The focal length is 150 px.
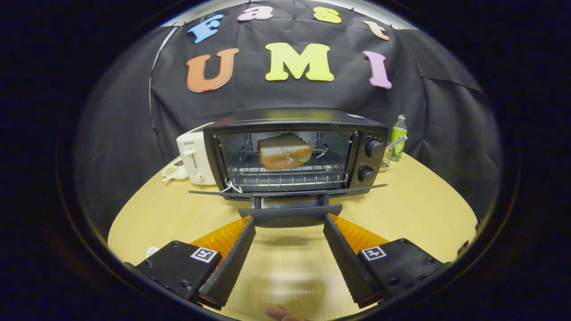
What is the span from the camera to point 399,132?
0.415 meters

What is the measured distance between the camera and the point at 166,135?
61.2 cm

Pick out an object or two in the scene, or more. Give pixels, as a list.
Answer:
- toaster oven (296, 151)
- rack (285, 174)

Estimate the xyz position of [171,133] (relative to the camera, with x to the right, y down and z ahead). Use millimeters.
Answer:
(-673, -217, 620)

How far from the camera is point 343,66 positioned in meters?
0.569

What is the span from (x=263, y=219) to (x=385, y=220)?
0.253 meters

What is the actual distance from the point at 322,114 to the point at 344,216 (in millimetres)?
245

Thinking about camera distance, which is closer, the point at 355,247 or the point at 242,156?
the point at 355,247

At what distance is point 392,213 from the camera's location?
0.828 feet

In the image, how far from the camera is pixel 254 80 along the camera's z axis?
59.0 centimetres

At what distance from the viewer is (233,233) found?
0.356ft

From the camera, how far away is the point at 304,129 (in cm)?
21.4

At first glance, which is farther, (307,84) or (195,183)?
(307,84)

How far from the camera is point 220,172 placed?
25.6 centimetres

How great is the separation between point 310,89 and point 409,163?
596 millimetres

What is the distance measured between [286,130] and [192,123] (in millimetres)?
682

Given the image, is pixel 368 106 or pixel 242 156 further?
pixel 368 106

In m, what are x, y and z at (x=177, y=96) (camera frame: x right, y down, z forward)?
(-0.628, -0.454, 0.541)
